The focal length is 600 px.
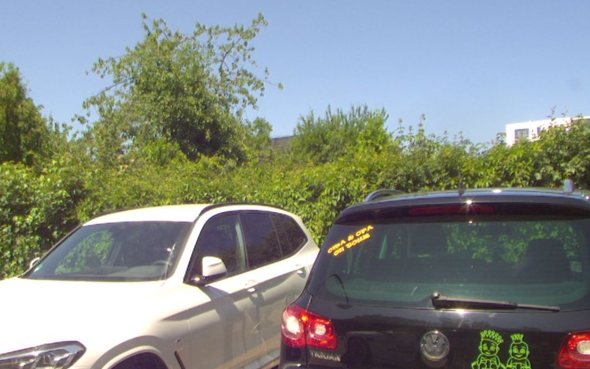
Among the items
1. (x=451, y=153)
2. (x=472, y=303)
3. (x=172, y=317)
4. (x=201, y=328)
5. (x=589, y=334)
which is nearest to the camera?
(x=589, y=334)

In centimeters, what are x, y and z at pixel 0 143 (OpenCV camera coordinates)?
(-809, -116, 1564)

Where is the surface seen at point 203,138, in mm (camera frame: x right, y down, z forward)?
(-2573, -1243, 16754)

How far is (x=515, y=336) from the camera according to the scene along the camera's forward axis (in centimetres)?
242

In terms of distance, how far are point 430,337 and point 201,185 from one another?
7399mm

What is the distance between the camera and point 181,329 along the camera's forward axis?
3.81m

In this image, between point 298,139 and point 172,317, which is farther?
point 298,139

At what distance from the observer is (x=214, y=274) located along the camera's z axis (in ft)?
13.7

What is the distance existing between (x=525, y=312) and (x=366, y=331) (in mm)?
614

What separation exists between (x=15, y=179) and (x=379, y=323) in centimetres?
1012

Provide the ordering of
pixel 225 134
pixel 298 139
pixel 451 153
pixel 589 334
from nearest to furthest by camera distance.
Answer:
pixel 589 334, pixel 451 153, pixel 225 134, pixel 298 139

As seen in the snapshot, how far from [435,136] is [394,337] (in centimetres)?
606

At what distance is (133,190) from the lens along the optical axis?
10.2 metres

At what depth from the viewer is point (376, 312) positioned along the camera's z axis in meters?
2.67

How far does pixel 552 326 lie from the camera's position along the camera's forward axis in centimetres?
242

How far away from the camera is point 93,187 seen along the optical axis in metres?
10.2

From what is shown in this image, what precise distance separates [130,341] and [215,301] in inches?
39.3

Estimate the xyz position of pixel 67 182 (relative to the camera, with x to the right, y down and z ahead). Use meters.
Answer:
(-4.20, -0.07, 10.62)

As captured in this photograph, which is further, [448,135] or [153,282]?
[448,135]

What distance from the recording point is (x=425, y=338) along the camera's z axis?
8.20 feet

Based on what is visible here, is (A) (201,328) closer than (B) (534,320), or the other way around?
(B) (534,320)

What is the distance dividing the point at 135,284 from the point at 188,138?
12090 mm

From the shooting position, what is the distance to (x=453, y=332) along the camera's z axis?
8.21 feet
